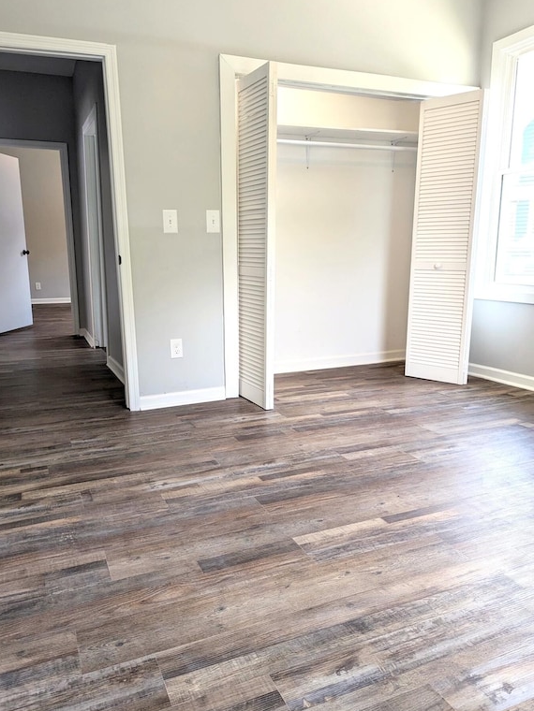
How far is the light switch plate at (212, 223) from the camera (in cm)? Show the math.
Opposite edges: (213, 209), (213, 233)
Real span ≈ 15.5 cm
Span in the image = 233 − 209 = 24 px
Focal length ≈ 510 px
Depth = focal length × real span ÷ span in the image = 510 × 15.5 ÷ 24 = 329.4 cm
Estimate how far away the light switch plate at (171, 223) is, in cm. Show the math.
Opposite edges: (169, 209), (170, 234)
Real span ≈ 15.4 cm
Span in the image = √((170 − 169)² + (234 − 209)²) = 25 px
Depth = focal length × real span ÷ span in the image = 510 × 15.4 ÷ 25 = 314.2 cm
